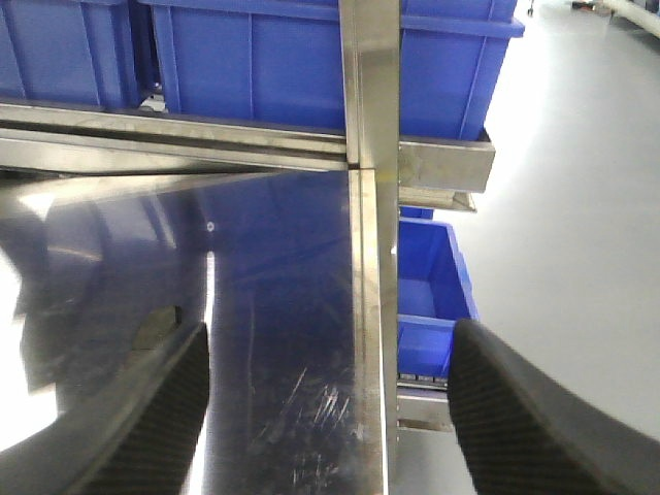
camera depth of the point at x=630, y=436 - 7.3 cm
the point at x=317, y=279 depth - 46.4 cm
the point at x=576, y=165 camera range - 197.7 cm
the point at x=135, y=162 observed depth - 66.3 cm
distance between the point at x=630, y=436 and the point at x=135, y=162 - 66.9 cm
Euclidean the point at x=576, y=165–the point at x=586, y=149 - 15.3 cm
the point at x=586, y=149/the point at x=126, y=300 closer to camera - The point at x=126, y=300
